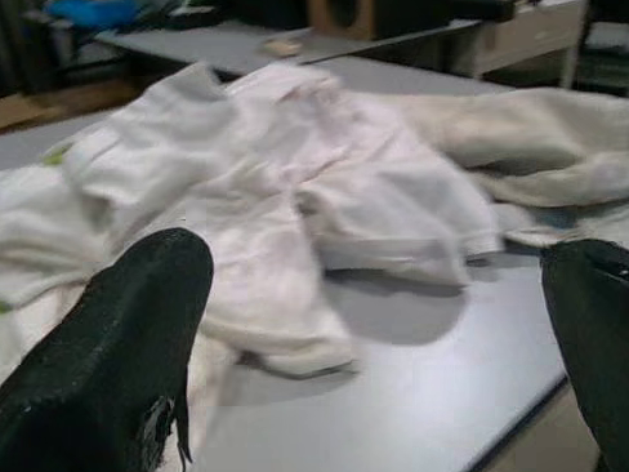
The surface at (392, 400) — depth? about 10.7 in
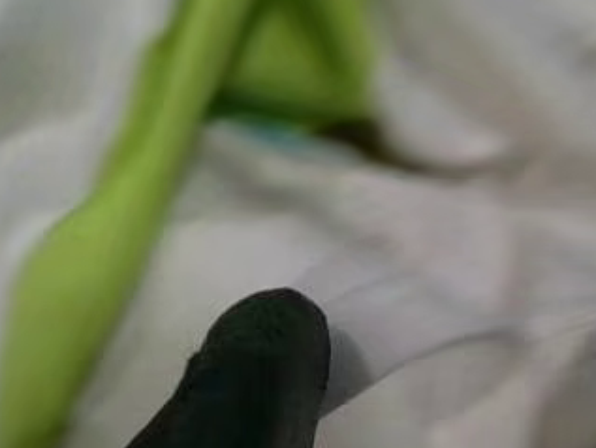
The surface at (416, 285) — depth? about 4.8 in
